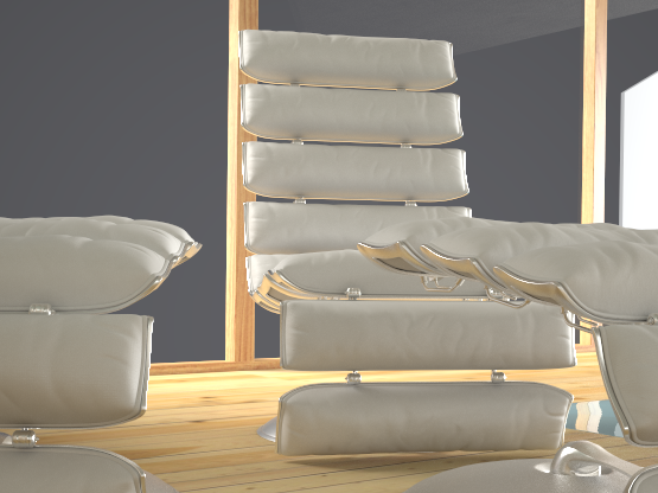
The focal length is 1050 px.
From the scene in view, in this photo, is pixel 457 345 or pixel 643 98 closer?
pixel 457 345

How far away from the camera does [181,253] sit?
153 cm

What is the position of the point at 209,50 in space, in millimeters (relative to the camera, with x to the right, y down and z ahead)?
(-413, -676, 3659)

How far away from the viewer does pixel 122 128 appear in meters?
3.47

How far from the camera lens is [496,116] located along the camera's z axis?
447cm

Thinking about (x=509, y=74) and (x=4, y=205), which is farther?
(x=509, y=74)

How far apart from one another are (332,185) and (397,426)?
2.70ft

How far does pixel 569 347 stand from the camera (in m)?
1.96

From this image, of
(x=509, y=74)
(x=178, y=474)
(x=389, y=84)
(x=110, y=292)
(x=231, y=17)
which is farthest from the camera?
(x=509, y=74)

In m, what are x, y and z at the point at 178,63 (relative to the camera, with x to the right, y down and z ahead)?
(-0.51, -0.62, 3.59)

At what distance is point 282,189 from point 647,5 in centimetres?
316

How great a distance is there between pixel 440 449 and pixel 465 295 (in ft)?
0.97

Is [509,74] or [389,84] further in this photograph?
[509,74]

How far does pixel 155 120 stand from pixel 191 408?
48.0 inches

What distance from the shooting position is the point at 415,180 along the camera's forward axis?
2.60m

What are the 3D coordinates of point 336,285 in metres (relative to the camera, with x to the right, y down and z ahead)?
(0.01, 0.07, 1.97)

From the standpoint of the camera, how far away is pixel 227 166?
3.69m

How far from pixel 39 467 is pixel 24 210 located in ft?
7.20

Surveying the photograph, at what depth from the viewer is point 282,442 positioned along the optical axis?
6.29 feet

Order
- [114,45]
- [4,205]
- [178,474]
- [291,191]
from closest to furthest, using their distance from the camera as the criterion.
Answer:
[178,474] → [291,191] → [4,205] → [114,45]

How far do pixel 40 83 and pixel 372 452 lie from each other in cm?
191

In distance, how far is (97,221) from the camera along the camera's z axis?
1515mm

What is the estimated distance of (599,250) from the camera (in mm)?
1235
